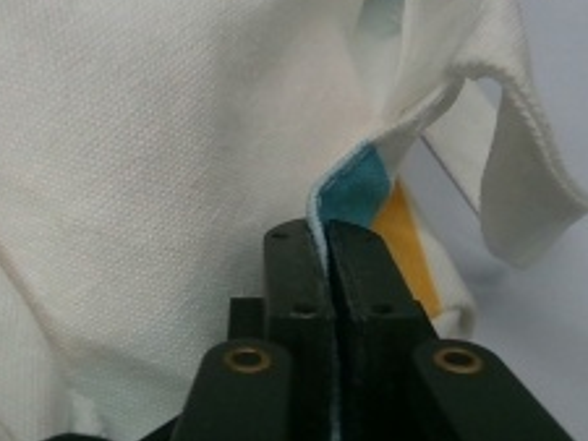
Input: Is the surface at (231, 142) out past 200 millimeters from the camera?
(A) Yes (B) No
Output: B
Input: Along the viewing direction, how far away is the surface at (312, 390)?
(A) 135 millimeters (B) 237 millimeters (C) 77 millimeters
Output: C
Input: Is the surface at (471, 228) set back farther from the camera than the surface at (361, 366)?
(A) No (B) Yes
Output: B
Input: Camera-wise, the surface at (356, 429) or the surface at (406, 243), which is closer?
(A) the surface at (356, 429) (B) the surface at (406, 243)
Output: A
Input: Depth to the surface at (79, 199), please.
(A) 93 millimeters (B) 132 millimeters
Output: A
Input: In three-dimensional space, how far apart are the surface at (361, 366) and the surface at (312, 390)? Measure in millimeters.
Output: 8 millimeters
